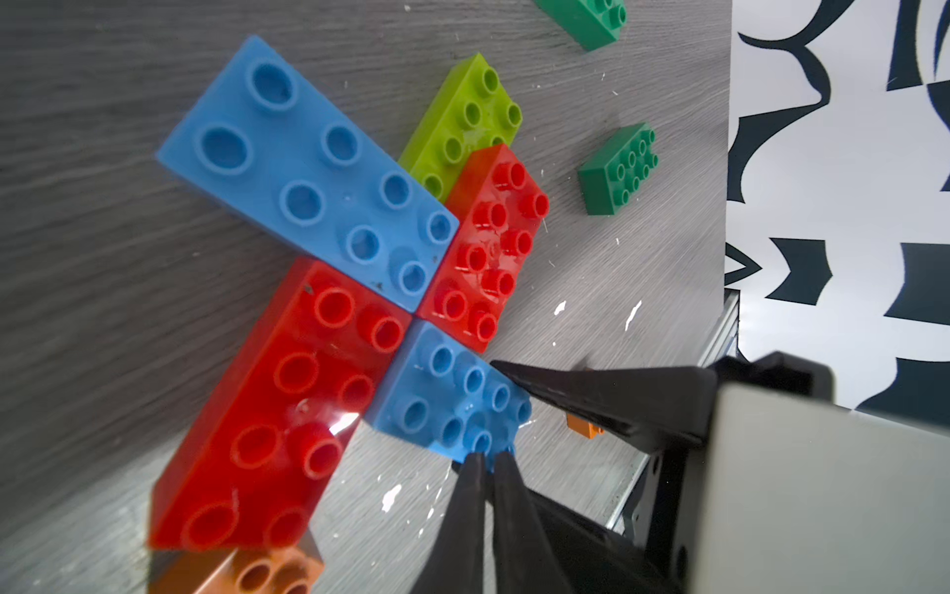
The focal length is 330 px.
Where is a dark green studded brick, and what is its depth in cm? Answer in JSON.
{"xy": [615, 172], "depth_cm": 20.4}
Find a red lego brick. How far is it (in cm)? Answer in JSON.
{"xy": [245, 477], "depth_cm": 6.8}
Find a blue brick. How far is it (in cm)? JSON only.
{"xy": [265, 145], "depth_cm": 6.7}
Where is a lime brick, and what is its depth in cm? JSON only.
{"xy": [473, 116], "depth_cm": 12.1}
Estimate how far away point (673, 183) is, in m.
0.323
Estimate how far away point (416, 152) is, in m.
0.113
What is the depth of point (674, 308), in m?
0.369
